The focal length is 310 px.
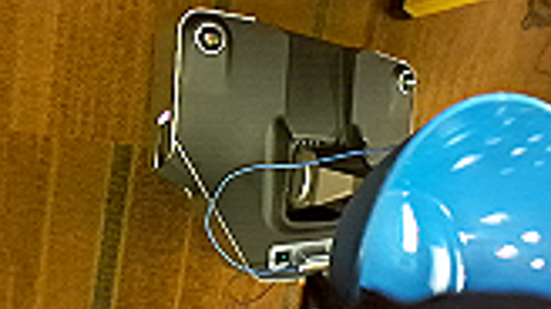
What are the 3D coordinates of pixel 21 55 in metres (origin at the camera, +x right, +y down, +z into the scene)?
(-0.546, -0.214, 0.649)

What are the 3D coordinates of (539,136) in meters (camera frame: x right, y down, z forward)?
(0.129, -0.009, 0.150)

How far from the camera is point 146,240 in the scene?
2.740 ft

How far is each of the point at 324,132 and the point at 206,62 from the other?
31.2 cm

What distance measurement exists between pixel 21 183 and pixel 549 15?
7.792 ft

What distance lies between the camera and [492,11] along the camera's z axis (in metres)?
1.394

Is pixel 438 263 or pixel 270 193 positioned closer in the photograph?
pixel 438 263

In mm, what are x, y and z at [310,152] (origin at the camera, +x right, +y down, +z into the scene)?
(69, -3, 597)

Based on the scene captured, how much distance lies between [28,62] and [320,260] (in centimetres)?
75.4

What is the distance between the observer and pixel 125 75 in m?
0.742

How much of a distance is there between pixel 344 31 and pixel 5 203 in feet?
3.467

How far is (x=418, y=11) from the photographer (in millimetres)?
1003

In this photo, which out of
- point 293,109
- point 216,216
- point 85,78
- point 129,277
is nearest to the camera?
point 216,216

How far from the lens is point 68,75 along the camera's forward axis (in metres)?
0.691

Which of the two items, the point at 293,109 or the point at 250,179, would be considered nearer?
the point at 250,179

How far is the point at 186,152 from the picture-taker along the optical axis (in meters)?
0.531

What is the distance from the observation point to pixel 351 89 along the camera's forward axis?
728 millimetres

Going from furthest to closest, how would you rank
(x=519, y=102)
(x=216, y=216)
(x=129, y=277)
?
(x=129, y=277), (x=216, y=216), (x=519, y=102)

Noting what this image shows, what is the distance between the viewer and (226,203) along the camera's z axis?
567 mm

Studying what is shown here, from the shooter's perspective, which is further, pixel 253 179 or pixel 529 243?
pixel 253 179

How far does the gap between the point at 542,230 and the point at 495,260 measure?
0.095ft

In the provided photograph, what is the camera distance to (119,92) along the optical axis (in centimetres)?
74.1

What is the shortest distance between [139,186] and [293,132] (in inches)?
17.54
